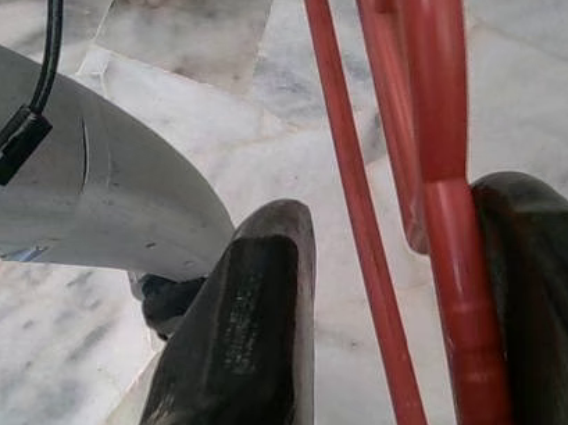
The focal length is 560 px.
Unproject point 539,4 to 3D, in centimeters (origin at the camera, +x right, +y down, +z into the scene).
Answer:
(46.1, -37.5, 99.0)

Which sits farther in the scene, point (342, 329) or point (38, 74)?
point (342, 329)

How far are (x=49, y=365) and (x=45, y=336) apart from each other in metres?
0.046

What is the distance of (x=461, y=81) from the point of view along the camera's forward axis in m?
0.067

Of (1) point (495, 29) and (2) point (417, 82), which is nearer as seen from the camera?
(2) point (417, 82)

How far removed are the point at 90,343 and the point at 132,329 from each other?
0.210 feet

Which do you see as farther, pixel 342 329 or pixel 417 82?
pixel 342 329

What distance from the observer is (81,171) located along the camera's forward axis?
27.6 centimetres

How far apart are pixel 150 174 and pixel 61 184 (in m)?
0.055

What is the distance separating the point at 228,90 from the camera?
0.999m

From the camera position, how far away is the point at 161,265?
0.370 meters

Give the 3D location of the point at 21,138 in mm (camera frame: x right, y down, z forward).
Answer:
(-108, -30, 247)

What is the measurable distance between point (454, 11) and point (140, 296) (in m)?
0.420

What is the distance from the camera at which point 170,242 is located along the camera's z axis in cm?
34.5

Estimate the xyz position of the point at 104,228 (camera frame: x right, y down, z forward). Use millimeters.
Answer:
(-92, 9, 303)

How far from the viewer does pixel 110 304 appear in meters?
0.867

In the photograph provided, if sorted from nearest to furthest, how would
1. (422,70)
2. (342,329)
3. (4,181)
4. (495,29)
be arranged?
1. (422,70)
2. (4,181)
3. (342,329)
4. (495,29)

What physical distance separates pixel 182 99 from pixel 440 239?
0.972m

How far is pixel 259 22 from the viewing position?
106.1 cm

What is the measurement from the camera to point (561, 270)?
0.061 m

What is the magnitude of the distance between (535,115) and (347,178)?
2.703ft

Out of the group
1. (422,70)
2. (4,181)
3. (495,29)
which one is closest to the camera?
(422,70)

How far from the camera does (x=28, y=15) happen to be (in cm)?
112.3
